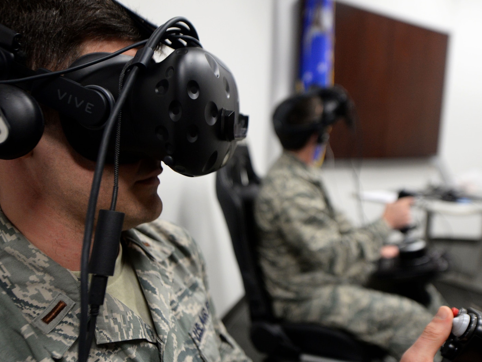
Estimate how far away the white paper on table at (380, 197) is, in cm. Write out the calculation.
Endpoints: (358, 194), (397, 198)
Actual span ≈ 21.6 cm
Apparent span = √((397 - 358)² + (198 - 194)²) = 39 px
Focal length ≈ 380 px
Distance = focal length × actual span / apparent span = 380 × 21.6 / 39 = 210.5 cm
